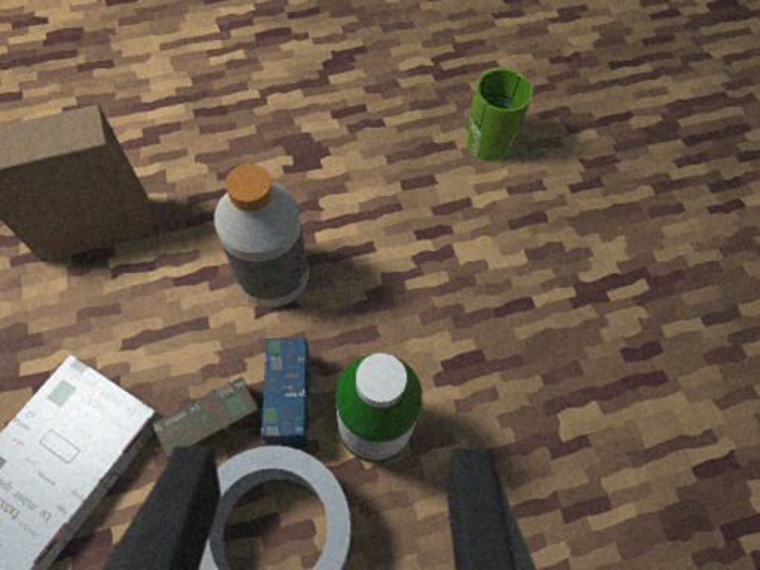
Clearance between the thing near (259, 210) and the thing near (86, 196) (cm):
8 cm
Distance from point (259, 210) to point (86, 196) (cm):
16 cm
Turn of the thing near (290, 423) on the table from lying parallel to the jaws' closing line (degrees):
88°
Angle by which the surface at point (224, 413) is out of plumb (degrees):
90°
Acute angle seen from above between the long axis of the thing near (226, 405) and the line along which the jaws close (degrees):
31°
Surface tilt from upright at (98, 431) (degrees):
90°
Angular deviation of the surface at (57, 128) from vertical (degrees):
90°
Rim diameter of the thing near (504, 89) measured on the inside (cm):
4 cm
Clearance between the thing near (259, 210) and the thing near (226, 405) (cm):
7 cm
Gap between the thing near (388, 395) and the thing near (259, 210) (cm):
10 cm
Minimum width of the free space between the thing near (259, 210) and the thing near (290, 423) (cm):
4 cm
